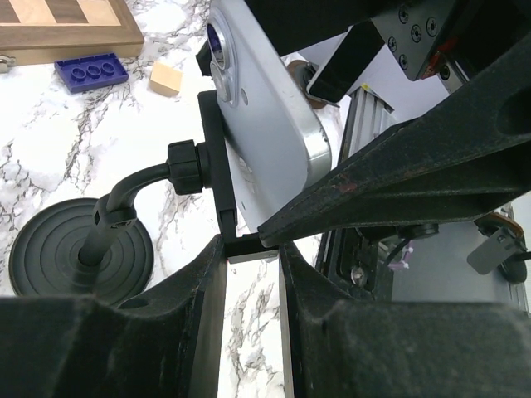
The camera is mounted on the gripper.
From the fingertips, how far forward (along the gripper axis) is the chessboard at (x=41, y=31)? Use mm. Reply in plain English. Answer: Only counting the approach direction, the chessboard at (x=41, y=31) is forward of the fingertip plane by 246 millimetres.
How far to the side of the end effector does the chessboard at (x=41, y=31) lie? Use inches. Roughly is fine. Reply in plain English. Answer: The lateral move that lines the hand up with the chessboard at (x=41, y=31) is 8 inches to the left.
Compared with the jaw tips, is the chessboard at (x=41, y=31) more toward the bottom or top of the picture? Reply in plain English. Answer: The chessboard at (x=41, y=31) is nearer the top of the picture than the jaw tips.
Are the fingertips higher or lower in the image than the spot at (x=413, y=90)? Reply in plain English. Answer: In the image, the fingertips appear lower than the spot at (x=413, y=90).
